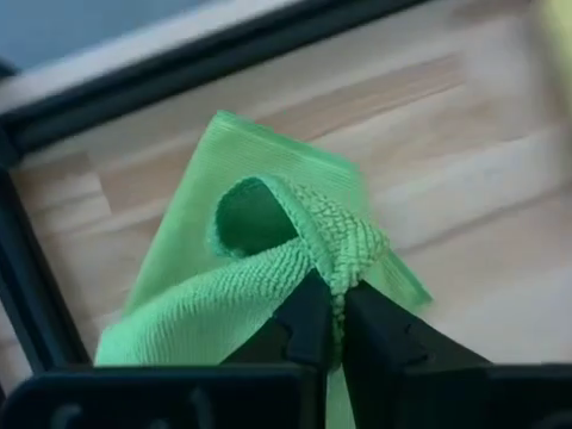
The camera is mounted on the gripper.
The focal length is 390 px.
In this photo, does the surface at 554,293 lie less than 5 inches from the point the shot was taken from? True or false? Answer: False.
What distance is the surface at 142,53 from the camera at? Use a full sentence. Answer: Looking through the camera, the surface at 142,53 is about 8.5 inches away.
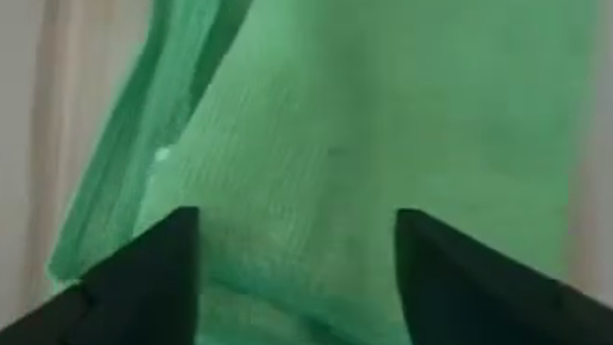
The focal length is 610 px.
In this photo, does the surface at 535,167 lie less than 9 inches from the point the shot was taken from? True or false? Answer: True.
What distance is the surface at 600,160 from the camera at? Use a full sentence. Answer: Looking through the camera, the surface at 600,160 is about 7.0 inches away.
